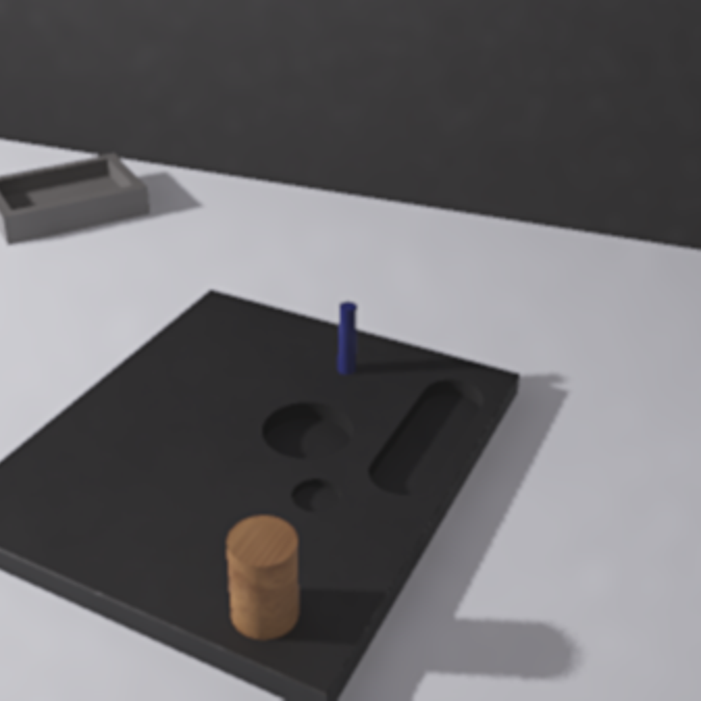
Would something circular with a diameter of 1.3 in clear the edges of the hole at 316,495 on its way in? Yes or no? no
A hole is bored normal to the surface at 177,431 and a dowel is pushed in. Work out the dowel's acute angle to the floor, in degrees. 90
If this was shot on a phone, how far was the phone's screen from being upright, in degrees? 34
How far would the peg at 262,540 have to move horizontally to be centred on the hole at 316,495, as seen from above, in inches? 2.2
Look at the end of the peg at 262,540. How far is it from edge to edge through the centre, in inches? 0.8
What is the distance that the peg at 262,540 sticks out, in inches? 1.2
